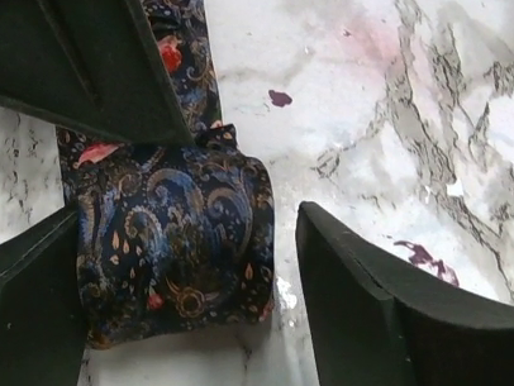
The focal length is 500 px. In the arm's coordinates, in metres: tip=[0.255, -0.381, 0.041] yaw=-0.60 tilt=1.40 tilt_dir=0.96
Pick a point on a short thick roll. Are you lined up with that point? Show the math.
Short thick roll: at (174, 248)
Where the gripper would land, going straight down: (192, 215)
Gap right in the picture: about -0.005 m
Gap up in the picture: about -0.018 m
Picture right, in the arm's axes = (cos(yaw), sin(yaw)) = (cos(-0.60), sin(-0.60)) = (0.825, -0.565)
Picture up, in the arm's axes = (-sin(yaw), cos(yaw)) = (0.565, 0.825)
Move = gap right * picture right + gap up * picture up = -0.005 * (0.825, -0.565) + (-0.018) * (0.565, 0.825) = (-0.014, -0.012) m
Goal = tip + move = (0.255, -0.381) + (-0.014, -0.012) = (0.241, -0.393) m
Length of the move = sqrt((-0.014)^2 + (-0.012)^2) = 0.018 m
Lined up (within 0.02 m)? 0.018 < 0.02, so yes
